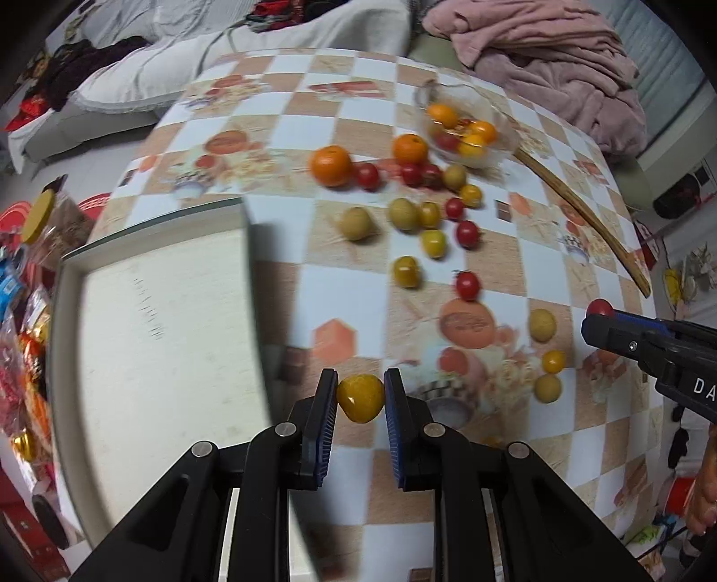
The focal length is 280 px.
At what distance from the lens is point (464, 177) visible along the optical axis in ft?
0.75

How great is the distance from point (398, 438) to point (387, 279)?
0.14 m

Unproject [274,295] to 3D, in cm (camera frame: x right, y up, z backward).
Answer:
(-6.3, 0.8, -19.5)

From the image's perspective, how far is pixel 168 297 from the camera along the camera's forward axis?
0.18 m

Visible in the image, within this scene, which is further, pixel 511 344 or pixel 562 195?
pixel 562 195

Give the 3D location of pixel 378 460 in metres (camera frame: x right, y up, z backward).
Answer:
(0.012, -0.107, -0.169)

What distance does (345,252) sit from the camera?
8.34 inches

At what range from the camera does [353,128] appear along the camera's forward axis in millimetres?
259

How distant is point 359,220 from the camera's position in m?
0.20

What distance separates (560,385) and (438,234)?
163 mm

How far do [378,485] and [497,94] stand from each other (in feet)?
1.84

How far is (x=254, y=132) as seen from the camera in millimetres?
244

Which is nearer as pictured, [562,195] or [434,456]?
[434,456]

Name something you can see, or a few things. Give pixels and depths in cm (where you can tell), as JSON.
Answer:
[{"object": "long wooden stick", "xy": [585, 213], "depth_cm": 26.4}, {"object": "yellow cherry tomato", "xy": [361, 399], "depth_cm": 10.9}, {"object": "white tray", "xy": [157, 323], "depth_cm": 17.1}, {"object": "clear glass bowl", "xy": [466, 130]}]

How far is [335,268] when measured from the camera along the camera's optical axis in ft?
0.68

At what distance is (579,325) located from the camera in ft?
0.73

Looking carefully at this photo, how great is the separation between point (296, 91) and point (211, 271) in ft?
0.89

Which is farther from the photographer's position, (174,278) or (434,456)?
(174,278)
